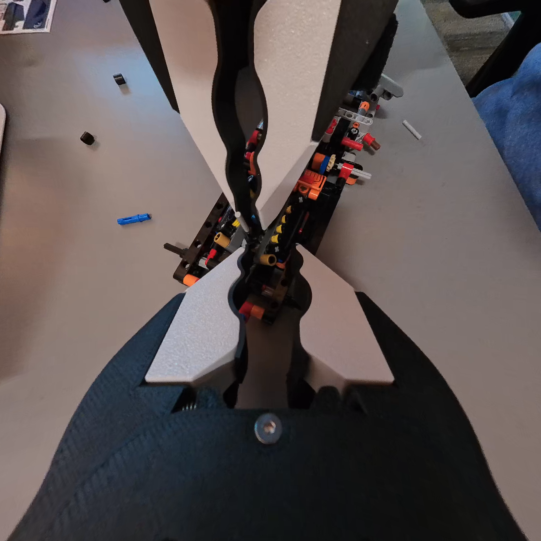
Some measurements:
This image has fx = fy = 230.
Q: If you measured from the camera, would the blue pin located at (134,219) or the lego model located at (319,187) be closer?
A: The lego model
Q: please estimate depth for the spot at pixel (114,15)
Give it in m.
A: ~0.26 meters
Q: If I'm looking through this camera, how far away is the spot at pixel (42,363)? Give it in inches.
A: ~6 inches
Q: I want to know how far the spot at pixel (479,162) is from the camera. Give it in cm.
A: ~21 centimeters
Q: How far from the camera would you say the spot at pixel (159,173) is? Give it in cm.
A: ~20 centimeters
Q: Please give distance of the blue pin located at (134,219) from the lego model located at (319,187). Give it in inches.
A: ~6 inches
